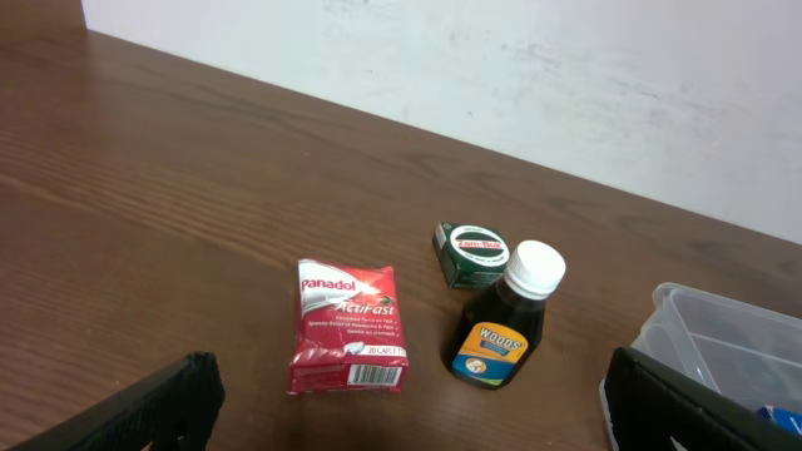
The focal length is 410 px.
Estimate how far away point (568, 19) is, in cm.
50.9
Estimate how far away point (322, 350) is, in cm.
23.6
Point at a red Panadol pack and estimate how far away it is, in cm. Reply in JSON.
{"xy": [348, 357], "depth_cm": 23.8}
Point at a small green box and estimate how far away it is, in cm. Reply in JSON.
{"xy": [471, 249], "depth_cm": 35.9}
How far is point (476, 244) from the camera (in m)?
0.366
